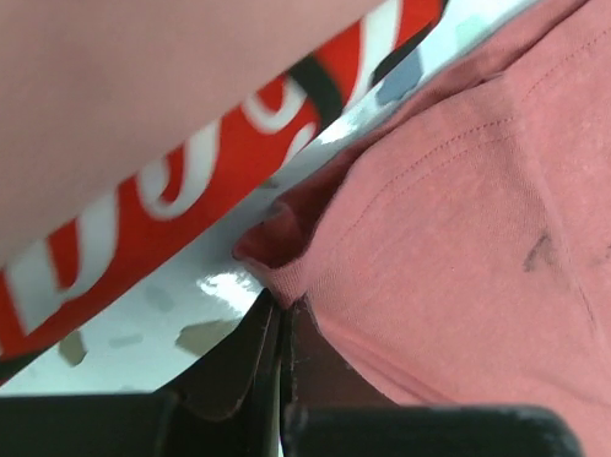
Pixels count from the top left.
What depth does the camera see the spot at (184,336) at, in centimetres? 16.6 centimetres.
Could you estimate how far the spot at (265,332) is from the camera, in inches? 4.2 inches.
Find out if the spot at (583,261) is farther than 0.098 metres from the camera Yes.
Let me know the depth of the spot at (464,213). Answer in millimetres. 171 millimetres.
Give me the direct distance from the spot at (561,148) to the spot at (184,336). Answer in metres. 0.150 metres.
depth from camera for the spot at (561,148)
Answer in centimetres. 17.2 centimetres.
